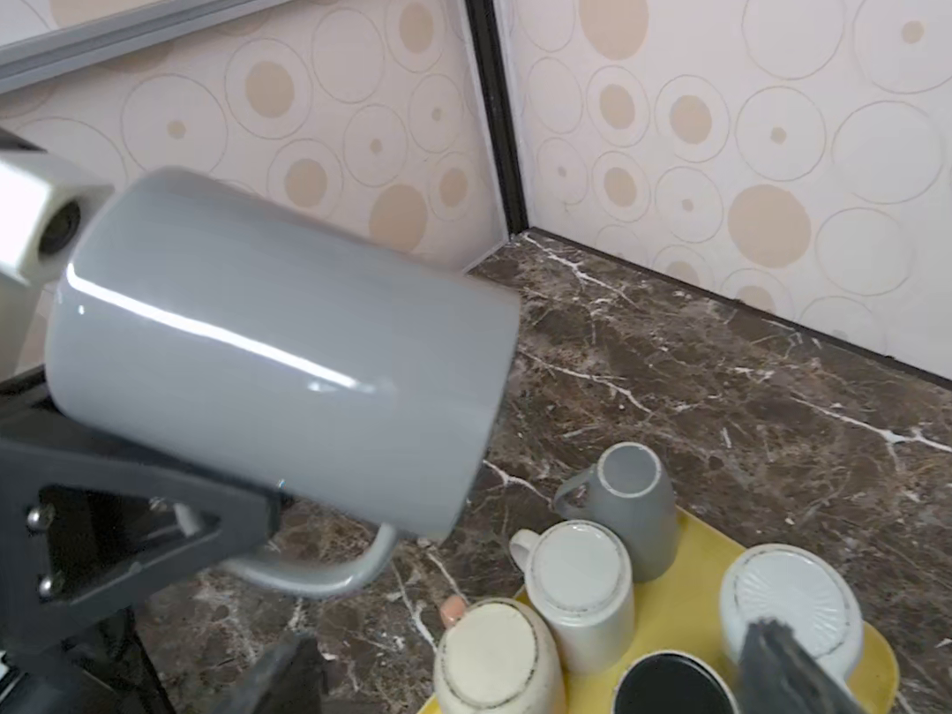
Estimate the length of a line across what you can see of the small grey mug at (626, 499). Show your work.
Actual size: about 10.2 cm
Edge pixels: (589, 468), (678, 543)
Size in the image = sqrt((678 - 589)^2 + (543 - 468)^2) = 116 px
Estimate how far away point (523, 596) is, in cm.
51.7
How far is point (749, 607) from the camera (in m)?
0.41
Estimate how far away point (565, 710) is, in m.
0.45
